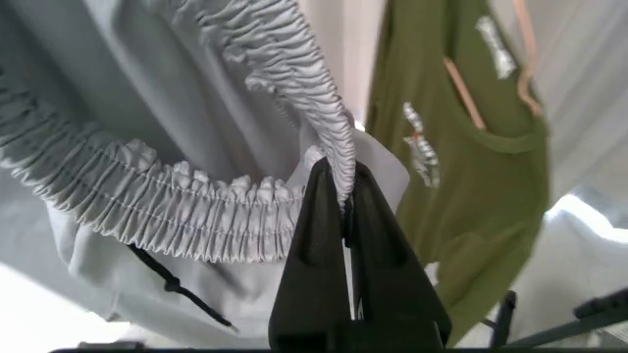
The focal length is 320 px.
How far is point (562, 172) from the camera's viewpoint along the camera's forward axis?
42.63 inches

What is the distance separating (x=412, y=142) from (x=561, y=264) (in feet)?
3.258

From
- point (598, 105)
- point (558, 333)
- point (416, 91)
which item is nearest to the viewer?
point (416, 91)

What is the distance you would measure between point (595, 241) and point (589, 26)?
77.4 centimetres

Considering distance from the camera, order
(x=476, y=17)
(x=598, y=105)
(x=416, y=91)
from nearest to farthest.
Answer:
(x=476, y=17)
(x=416, y=91)
(x=598, y=105)

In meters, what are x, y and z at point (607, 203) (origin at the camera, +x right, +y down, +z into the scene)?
(1.066, 0.102, 1.108)

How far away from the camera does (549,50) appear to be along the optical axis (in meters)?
0.852

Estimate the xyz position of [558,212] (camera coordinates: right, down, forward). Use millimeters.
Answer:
(942, 141, 1177)

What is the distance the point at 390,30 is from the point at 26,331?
1.492 meters

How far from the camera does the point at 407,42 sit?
43.1cm

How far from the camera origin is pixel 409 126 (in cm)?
48.3

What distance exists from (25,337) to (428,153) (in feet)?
4.773

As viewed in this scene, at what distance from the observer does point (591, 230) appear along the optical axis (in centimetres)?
113.2

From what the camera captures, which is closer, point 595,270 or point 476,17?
point 476,17

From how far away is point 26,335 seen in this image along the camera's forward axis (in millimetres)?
1090

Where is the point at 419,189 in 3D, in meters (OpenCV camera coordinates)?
(0.177, 0.024, 0.511)

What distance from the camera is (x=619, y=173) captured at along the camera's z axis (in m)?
1.004

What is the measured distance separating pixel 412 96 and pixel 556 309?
100.6 centimetres

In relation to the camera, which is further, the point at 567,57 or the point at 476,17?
the point at 567,57

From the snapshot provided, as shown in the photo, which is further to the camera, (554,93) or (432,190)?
(554,93)

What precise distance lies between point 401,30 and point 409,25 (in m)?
0.021

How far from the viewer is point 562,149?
1.031 metres

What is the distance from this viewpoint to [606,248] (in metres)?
1.093
